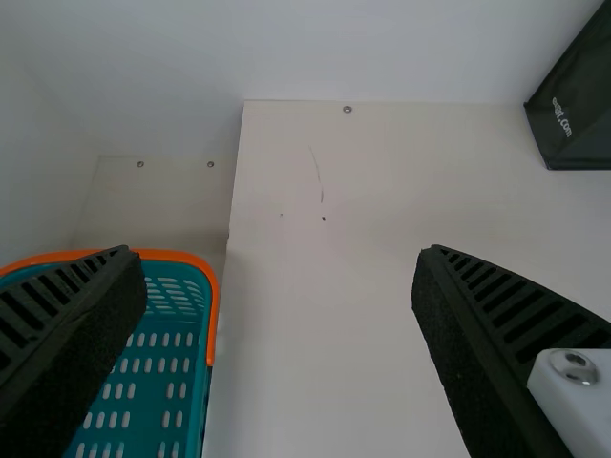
Question: how far is the surface at x=282, y=292 from the surface at x=317, y=232 in real life
Measure in metres. Round it. Leave out the unit.
Answer: 0.09

Question: what is distance of the surface at x=317, y=232 to the camera
Measure in metres. Round it. Leave out the unit.
Answer: 0.50

Question: Which of the two, the basket at pixel x=212, y=315 or the surface at x=254, y=56, is further from the camera?
Answer: surface at x=254, y=56

Question: What is the distance between the camera and the surface at x=580, y=274? Measure in metres. Round it. Leave out the unit.
Answer: 0.47

Question: the surface at x=88, y=195 vs the surface at x=177, y=395, which is further away
Answer: surface at x=88, y=195

Question: What is the depth value of the surface at x=204, y=31? Measure in metres. Round it. Leave out the unit.
Answer: 0.51

Question: Would you say the surface at x=282, y=292 lies more than 0.3 m from where the camera is?
Answer: yep

